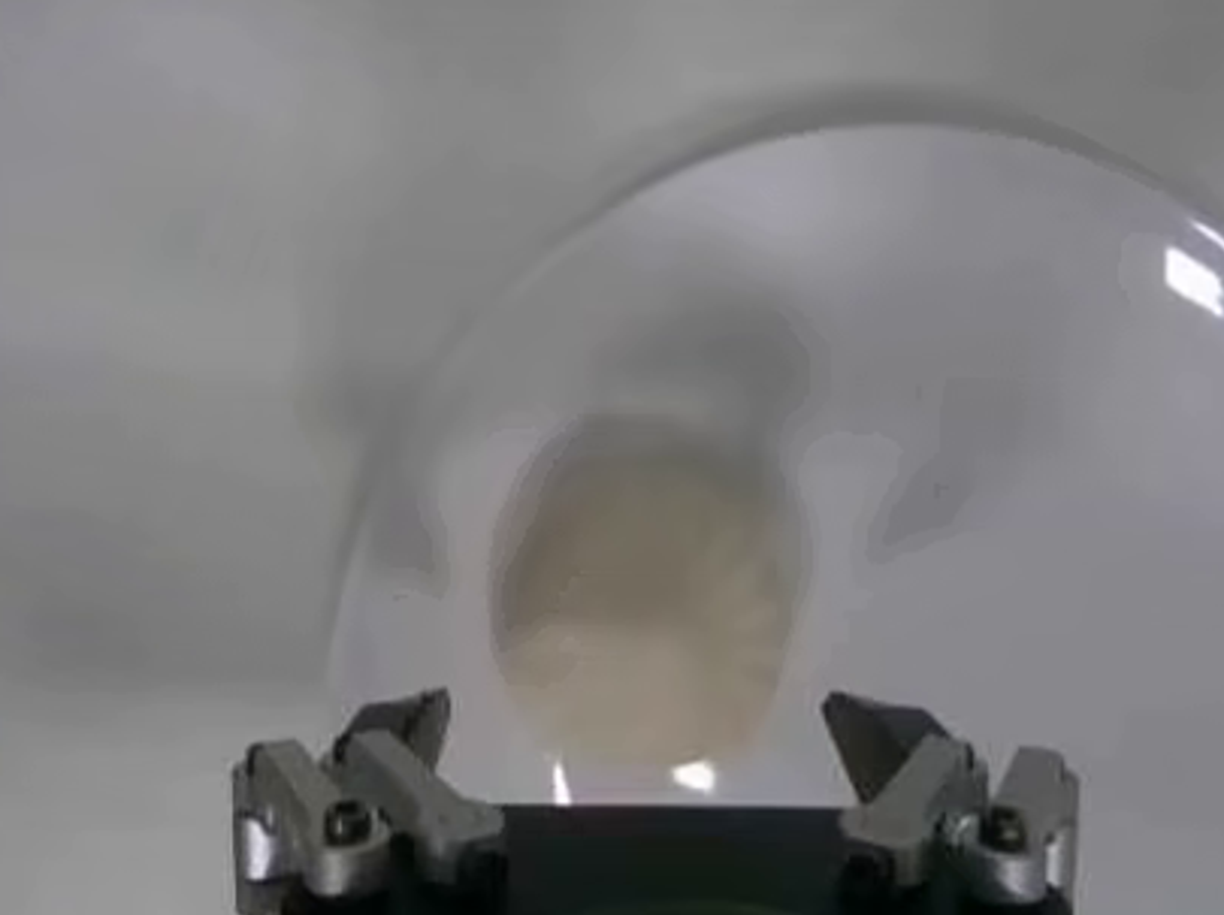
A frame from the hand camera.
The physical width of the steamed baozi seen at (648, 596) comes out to 8 cm.
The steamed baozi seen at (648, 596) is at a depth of 28 cm.
